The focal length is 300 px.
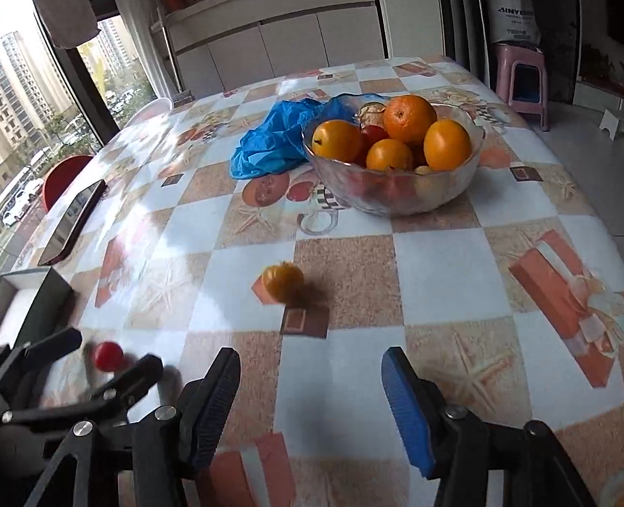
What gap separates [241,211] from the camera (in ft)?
0.780

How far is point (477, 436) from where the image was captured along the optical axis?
60 millimetres

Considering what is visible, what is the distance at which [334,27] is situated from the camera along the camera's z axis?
115.2 centimetres

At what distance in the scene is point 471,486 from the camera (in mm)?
44

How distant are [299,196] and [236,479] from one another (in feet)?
0.650

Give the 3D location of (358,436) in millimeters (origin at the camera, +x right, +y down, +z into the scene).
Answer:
(21, 81, 115)

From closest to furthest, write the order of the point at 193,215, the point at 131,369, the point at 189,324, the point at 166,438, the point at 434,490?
the point at 166,438 < the point at 434,490 < the point at 131,369 < the point at 189,324 < the point at 193,215

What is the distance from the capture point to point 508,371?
0.377 ft

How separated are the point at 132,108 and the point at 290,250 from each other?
172.1cm

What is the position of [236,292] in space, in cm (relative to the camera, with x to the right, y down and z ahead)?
(-4.8, 2.4, 18.4)

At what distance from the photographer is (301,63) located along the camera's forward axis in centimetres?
131.8

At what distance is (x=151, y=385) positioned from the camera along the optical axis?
140 millimetres

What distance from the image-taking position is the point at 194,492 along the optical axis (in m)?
0.105

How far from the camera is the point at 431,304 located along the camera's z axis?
151 mm

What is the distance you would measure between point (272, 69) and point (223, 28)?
0.355 m

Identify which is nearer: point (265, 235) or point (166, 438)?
point (166, 438)

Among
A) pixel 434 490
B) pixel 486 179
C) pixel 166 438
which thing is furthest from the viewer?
pixel 486 179

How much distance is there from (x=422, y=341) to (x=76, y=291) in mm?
306

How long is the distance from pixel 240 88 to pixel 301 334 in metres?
0.527

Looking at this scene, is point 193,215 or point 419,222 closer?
point 419,222

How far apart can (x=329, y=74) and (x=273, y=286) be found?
1.456ft

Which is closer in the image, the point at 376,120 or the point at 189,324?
the point at 189,324

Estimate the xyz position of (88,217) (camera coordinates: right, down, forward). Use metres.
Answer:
(-0.311, -0.058, 0.332)
